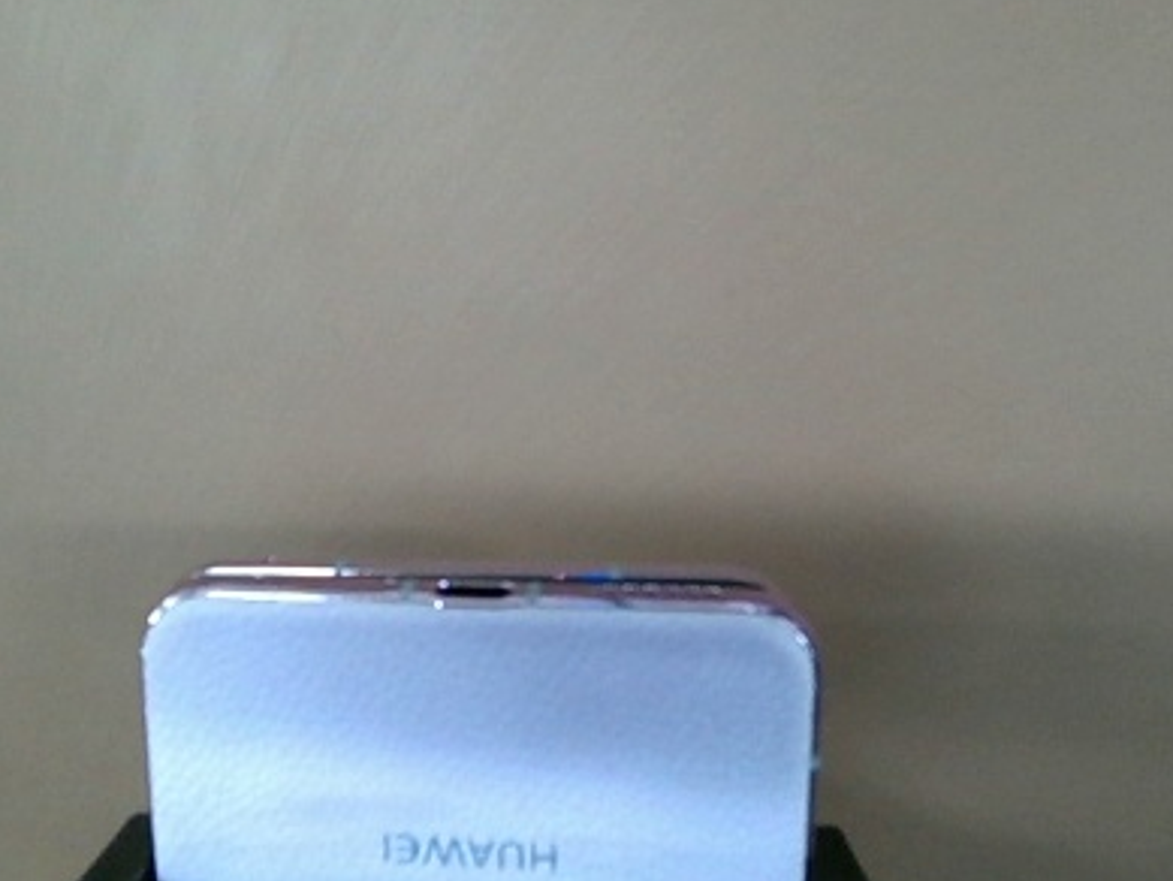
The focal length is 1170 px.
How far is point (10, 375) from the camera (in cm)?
18.7
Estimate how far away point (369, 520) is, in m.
0.19
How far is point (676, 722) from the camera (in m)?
0.13
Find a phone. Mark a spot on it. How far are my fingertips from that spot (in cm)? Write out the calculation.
Where the fingertips would meet: pixel (497, 864), depth ≈ 16.4 cm
Phone: pixel (483, 819), depth ≈ 12.9 cm
Forward = object depth - fingertip depth = 12.9 - 16.4 = -3.5 cm
Right of the fingertips ≈ 0.1 cm
Down from the fingertips ≈ -1.8 cm
Straight-line distance = √(forward² + right² + down²) = √((-3.5)² + 0.1² + (-1.8)²) = 3.9 cm
